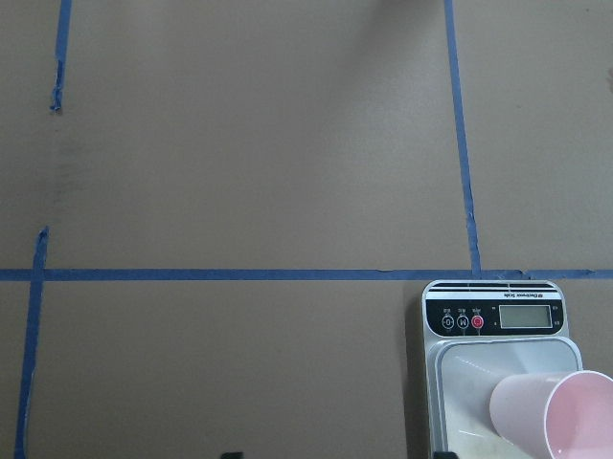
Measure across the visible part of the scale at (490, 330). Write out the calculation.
Real size ≈ 14.5 cm
Opposite edges: (425, 369), (579, 369)
Size in the image = 579 − 425 = 154 px
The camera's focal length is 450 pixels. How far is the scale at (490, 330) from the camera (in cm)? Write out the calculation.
Distance = focal length × real size / size in the image = 450 × 14.5 / 154 = 42.4 cm
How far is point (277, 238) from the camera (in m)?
0.415
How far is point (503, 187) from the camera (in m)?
0.468
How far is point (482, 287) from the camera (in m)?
0.421
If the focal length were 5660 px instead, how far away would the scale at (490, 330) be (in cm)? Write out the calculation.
Distance = focal length × real size / size in the image = 5660 × 14.5 / 154 = 532.9 cm
